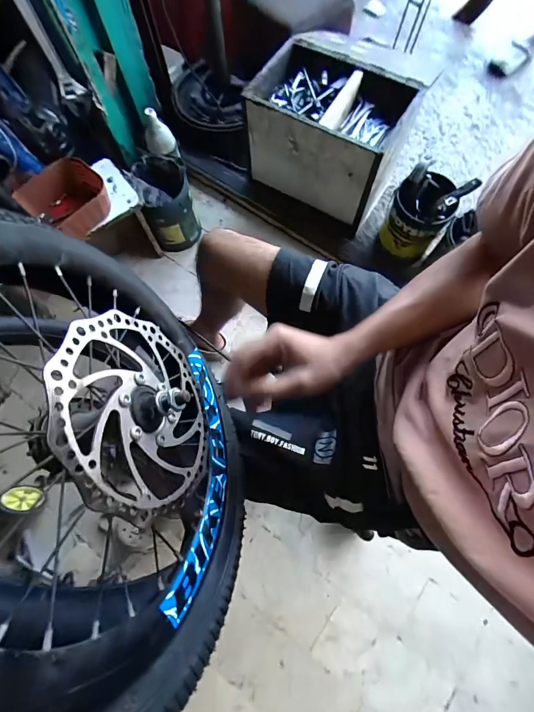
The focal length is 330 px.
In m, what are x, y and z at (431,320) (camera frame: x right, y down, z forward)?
(0.186, -0.040, 0.367)

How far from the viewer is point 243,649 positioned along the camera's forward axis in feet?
2.494

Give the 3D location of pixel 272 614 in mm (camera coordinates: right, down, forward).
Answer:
(12, 618, 778)

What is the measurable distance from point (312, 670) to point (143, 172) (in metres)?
1.327

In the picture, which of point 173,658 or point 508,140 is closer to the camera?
point 173,658

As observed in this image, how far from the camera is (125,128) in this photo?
0.978 m

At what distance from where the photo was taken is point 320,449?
0.429 meters

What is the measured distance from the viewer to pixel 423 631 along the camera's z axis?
0.751 m

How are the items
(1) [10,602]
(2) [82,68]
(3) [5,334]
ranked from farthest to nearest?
(2) [82,68], (3) [5,334], (1) [10,602]

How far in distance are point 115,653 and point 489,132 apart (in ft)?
6.148

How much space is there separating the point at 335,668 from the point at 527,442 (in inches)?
33.89

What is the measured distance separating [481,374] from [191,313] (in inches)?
35.21

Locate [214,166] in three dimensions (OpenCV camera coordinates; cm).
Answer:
(-18.3, -66.6, 114.2)

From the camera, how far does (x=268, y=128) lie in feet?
2.904

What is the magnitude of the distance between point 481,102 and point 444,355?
5.560 feet

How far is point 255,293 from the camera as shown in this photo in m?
0.510

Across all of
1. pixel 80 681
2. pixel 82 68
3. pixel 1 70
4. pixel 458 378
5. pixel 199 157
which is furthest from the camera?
pixel 199 157

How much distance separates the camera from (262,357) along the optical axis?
328 mm

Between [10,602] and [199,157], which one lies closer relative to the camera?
[10,602]

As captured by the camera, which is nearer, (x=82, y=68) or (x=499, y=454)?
(x=499, y=454)

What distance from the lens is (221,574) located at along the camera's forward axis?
30.1cm

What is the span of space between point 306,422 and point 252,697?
28.94 inches

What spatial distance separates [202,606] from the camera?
271 mm
